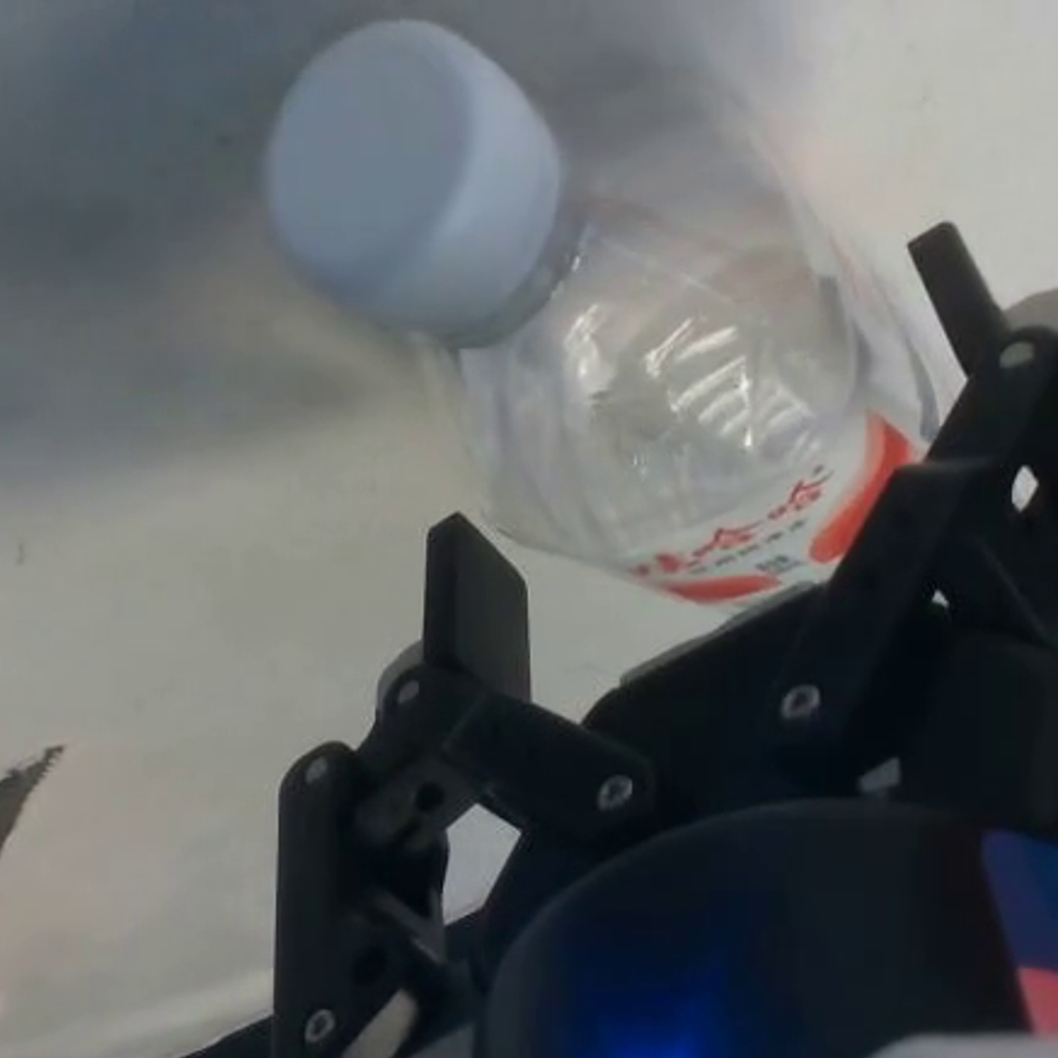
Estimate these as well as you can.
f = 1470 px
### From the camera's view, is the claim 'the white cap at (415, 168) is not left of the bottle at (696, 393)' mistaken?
yes

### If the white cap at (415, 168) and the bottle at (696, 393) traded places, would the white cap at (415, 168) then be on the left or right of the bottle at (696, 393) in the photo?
right

